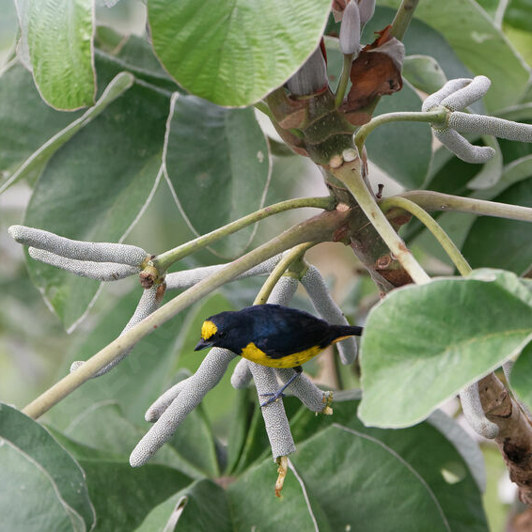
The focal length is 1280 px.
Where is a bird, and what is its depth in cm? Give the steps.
Pixel: (273, 336)
Endpoints: (200, 333), (360, 333)
Apparent span = 360 - 200 = 160 px
Physical span ≈ 10.3 cm
Distance from the camera = focal length × physical span / apparent span = 1280 × 10.3 / 160 = 82.4 cm
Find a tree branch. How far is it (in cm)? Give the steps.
Pixel: (185, 301)
Endpoints: (23, 410), (337, 211)
Apparent span = √((337 - 23)² + (410 - 211)²) = 372 px
Physical span ≈ 24.0 cm
Distance from the camera = focal length × physical span / apparent span = 1280 × 24.0 / 372 = 82.6 cm
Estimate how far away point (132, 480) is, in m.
1.075
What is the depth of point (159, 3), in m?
0.841
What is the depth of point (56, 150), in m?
1.151
